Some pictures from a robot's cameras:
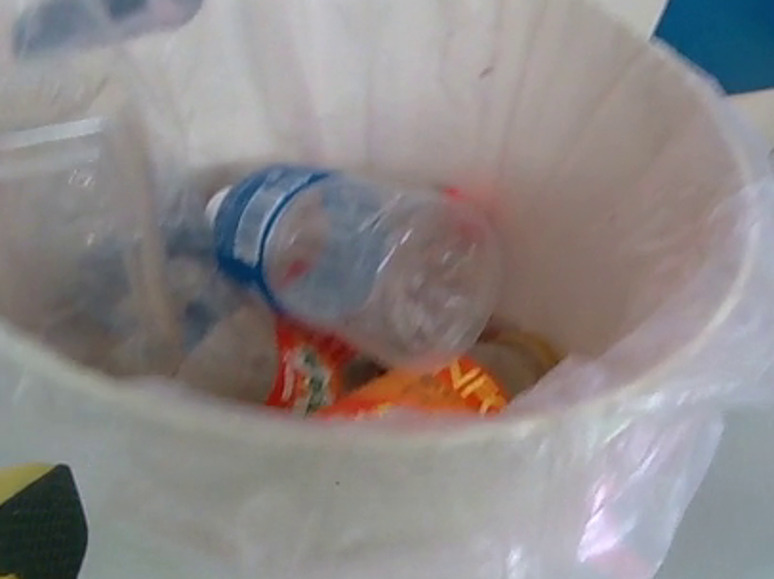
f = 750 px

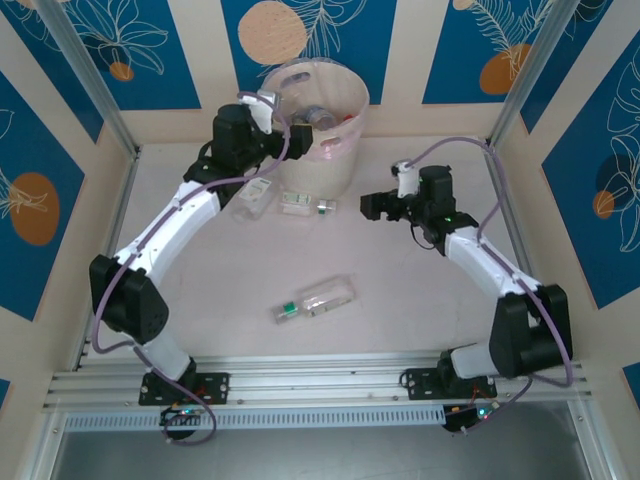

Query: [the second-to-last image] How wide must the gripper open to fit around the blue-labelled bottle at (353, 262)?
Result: About 62 mm
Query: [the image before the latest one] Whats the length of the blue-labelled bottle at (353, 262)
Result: About 122 mm
